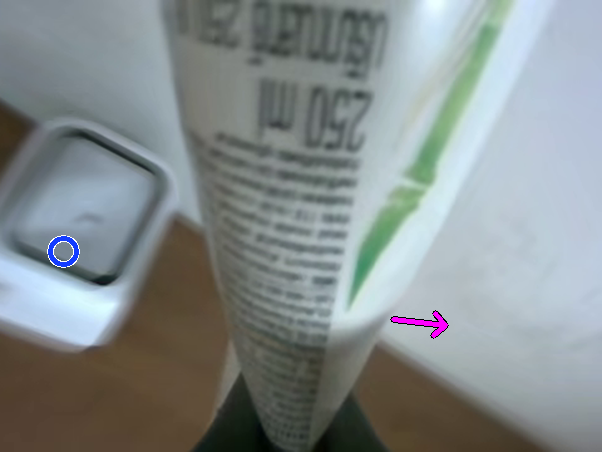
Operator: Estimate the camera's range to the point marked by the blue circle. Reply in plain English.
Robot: The distance from the camera to the point marked by the blue circle is 245 millimeters.
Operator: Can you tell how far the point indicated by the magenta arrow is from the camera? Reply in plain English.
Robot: From the lens, the point indicated by the magenta arrow is about 408 millimeters away.
